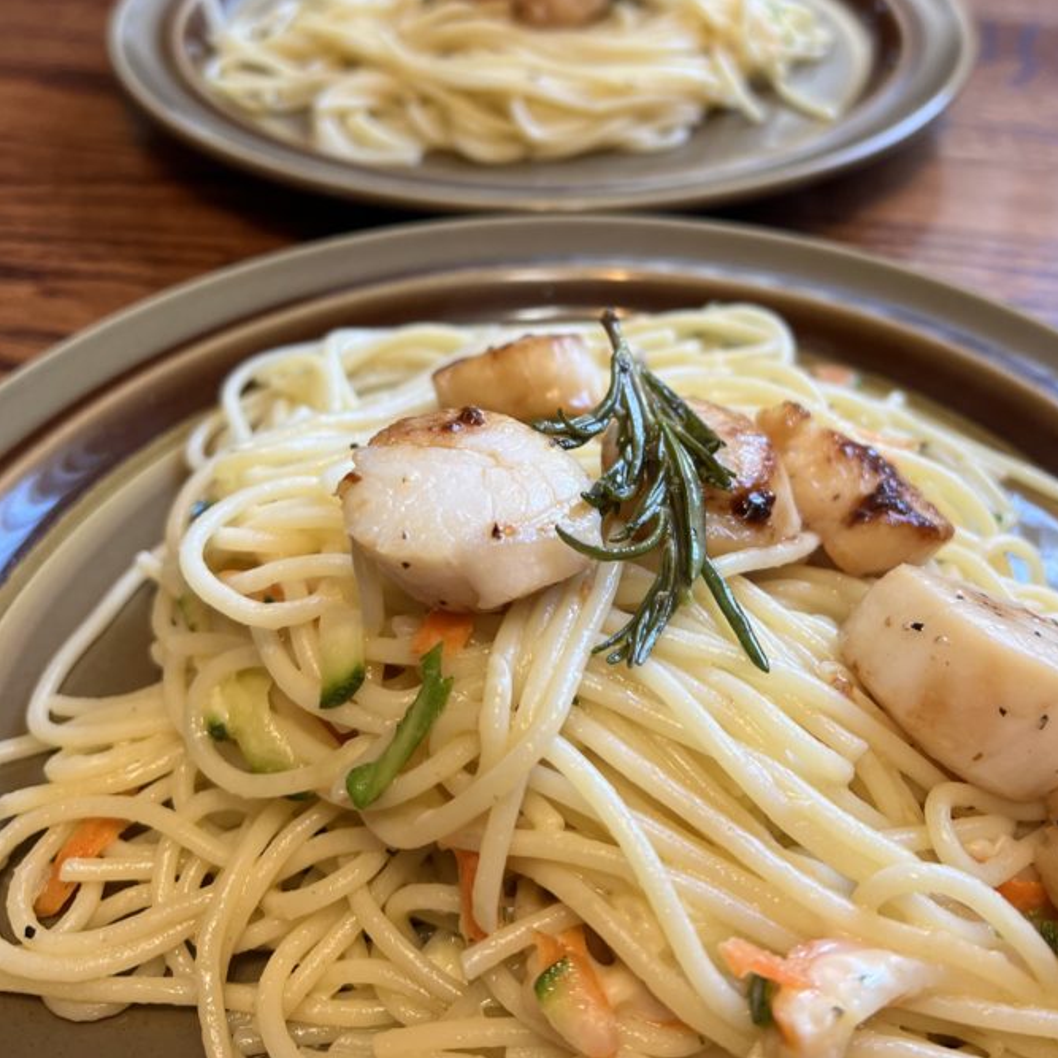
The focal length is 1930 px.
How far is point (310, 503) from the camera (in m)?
0.371
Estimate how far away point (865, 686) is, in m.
0.354
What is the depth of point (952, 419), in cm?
41.3
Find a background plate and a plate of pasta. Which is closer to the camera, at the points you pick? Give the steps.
Background plate: at (713, 168), depth ≈ 50.1 cm
Plate of pasta: at (538, 46), depth ≈ 56.1 cm
Comparison: 50.1 < 56.1
Answer: background plate
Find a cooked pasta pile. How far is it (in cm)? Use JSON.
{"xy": [522, 69], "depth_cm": 54.7}
